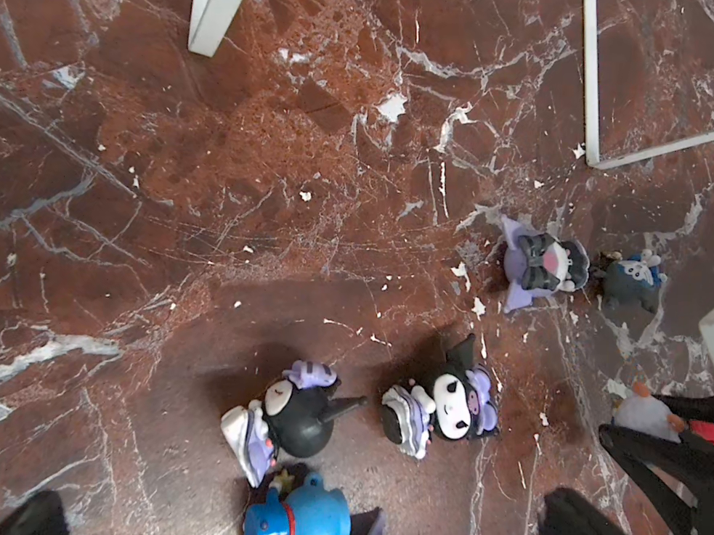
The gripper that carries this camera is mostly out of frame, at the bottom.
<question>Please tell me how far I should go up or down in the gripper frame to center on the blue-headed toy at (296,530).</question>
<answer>down: 12 centimeters</answer>
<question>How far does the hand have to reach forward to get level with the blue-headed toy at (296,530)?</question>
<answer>about 8 centimeters</answer>
